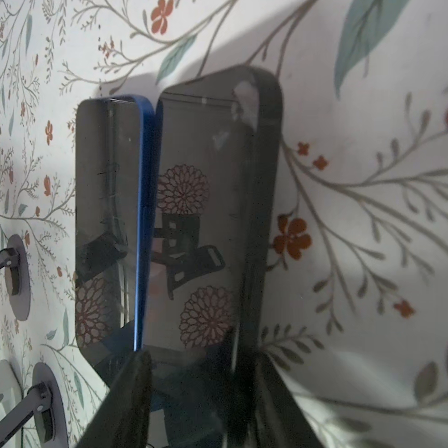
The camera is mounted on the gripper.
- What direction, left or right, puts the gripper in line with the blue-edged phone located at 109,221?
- left
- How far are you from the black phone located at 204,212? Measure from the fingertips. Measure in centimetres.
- roughly 4.5cm
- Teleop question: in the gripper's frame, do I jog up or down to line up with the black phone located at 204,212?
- up
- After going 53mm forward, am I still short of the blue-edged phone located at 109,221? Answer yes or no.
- yes
